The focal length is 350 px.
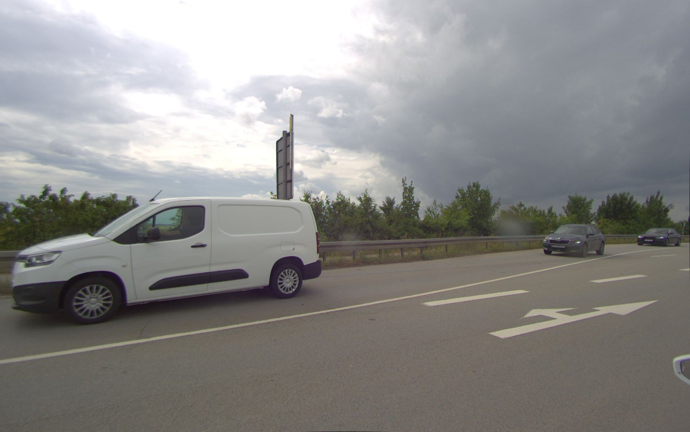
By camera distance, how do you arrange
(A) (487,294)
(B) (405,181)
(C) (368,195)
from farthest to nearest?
(B) (405,181)
(C) (368,195)
(A) (487,294)

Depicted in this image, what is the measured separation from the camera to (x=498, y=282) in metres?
8.81

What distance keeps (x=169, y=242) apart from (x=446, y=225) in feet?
69.5

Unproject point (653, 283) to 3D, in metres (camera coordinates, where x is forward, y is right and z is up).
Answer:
(9.21, 7.96, -1.62)

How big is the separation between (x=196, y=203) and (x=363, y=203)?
613 inches

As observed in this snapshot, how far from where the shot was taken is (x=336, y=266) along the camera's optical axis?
7.35 metres

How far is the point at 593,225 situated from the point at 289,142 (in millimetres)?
43117

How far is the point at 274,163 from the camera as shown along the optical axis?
17.1m

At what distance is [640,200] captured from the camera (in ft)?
157

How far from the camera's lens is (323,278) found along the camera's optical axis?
7.08m

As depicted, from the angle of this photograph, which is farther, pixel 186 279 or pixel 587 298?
pixel 587 298

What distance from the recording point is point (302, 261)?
6963 mm

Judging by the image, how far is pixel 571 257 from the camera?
51.9 feet

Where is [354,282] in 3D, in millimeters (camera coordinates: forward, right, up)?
(8296, 165, -1441)

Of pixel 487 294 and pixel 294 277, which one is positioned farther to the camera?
pixel 487 294

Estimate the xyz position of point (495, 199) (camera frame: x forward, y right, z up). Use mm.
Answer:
(28786, 11996, 1460)

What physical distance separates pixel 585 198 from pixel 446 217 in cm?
2486

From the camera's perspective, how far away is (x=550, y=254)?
1682 cm

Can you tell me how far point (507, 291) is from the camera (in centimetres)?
759

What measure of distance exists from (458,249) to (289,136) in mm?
9288

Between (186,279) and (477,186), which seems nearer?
(186,279)

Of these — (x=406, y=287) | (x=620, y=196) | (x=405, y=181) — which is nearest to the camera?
(x=406, y=287)

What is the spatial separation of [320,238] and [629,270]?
1112 centimetres
